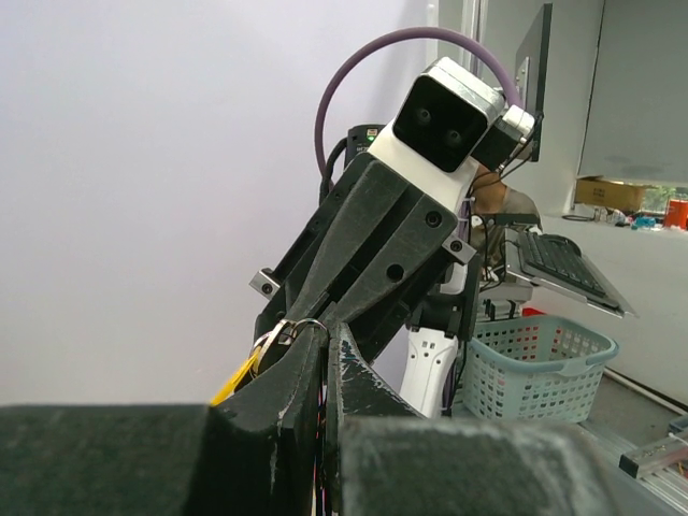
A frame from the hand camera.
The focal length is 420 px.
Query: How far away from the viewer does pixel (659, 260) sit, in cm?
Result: Close to 200.2 cm.
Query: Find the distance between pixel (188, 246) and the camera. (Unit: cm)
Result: 64.1 cm from the camera.
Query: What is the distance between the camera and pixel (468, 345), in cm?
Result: Around 79.8 cm.
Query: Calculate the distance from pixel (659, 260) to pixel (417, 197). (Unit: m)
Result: Around 2.327 m.
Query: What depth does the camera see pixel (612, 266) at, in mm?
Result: Pixel (612, 266) sits about 2196 mm away.
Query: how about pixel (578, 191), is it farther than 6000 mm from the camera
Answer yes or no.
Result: No
